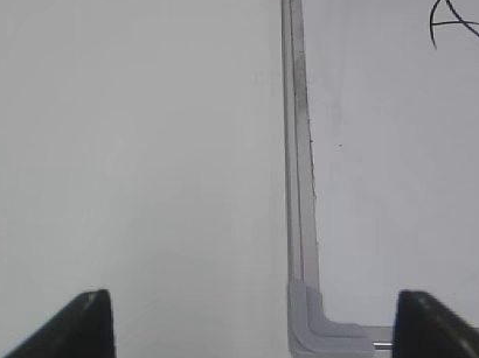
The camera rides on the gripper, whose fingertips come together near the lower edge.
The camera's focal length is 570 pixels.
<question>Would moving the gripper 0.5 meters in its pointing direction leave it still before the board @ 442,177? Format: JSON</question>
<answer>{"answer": false}</answer>
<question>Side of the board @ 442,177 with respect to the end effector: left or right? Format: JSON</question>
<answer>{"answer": "right"}</answer>
